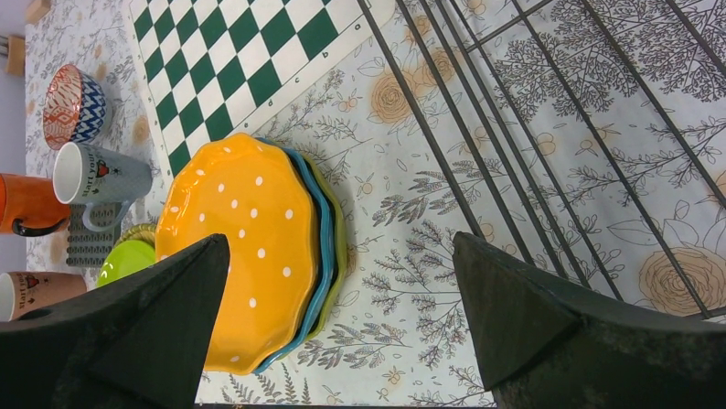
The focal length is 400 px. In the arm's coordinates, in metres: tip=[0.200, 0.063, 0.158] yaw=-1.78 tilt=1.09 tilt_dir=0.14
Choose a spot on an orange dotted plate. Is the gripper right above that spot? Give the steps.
Orange dotted plate: pixel (240, 198)
Going straight down, the gripper lands at: (463, 239)
Gap right in the picture: about -0.179 m
Gap up in the picture: about 0.037 m
Picture right, in the arm's axes = (cos(yaw), sin(yaw)) = (cos(-1.78), sin(-1.78)) = (-0.208, -0.978)
Picture up, in the arm's axes = (-sin(yaw), cos(yaw)) = (0.978, -0.208)
Move = gap right * picture right + gap up * picture up = -0.179 * (-0.208, -0.978) + 0.037 * (0.978, -0.208) = (0.073, 0.167) m
New position = tip + move = (0.200, 0.063) + (0.073, 0.167) = (0.273, 0.230) m
Length of the move = sqrt(0.073^2 + 0.167^2) = 0.182 m
Lined up (within 0.02 m)? 0.182 >= 0.02, so no
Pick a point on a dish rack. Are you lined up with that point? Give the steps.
Dish rack: pixel (468, 49)
Going straight down, the gripper lands at: (463, 239)
Gap right in the picture: about 0.012 m
Gap up in the picture: about 0.133 m
Picture right, in the arm's axes = (cos(yaw), sin(yaw)) = (cos(-1.78), sin(-1.78)) = (-0.208, -0.978)
Picture up, in the arm's axes = (-sin(yaw), cos(yaw)) = (0.978, -0.208)
Move = gap right * picture right + gap up * picture up = 0.012 * (-0.208, -0.978) + 0.133 * (0.978, -0.208) = (0.128, -0.039) m
New position = tip + move = (0.200, 0.063) + (0.128, -0.039) = (0.328, 0.024) m
Length of the move = sqrt(0.128^2 + (-0.039)^2) = 0.134 m
Lined up (within 0.02 m)? 0.134 >= 0.02, so no
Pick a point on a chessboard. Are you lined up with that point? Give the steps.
Chessboard: pixel (242, 33)
Going straight down, the gripper lands at: (463, 239)
Gap right in the picture: about -0.226 m
Gap up in the picture: about 0.220 m
Picture right, in the arm's axes = (cos(yaw), sin(yaw)) = (cos(-1.78), sin(-1.78)) = (-0.208, -0.978)
Picture up, in the arm's axes = (-sin(yaw), cos(yaw)) = (0.978, -0.208)
Move = gap right * picture right + gap up * picture up = -0.226 * (-0.208, -0.978) + 0.220 * (0.978, -0.208) = (0.262, 0.175) m
New position = tip + move = (0.200, 0.063) + (0.262, 0.175) = (0.462, 0.238) m
Length of the move = sqrt(0.262^2 + 0.175^2) = 0.315 m
Lined up (within 0.02 m)? 0.315 >= 0.02, so no
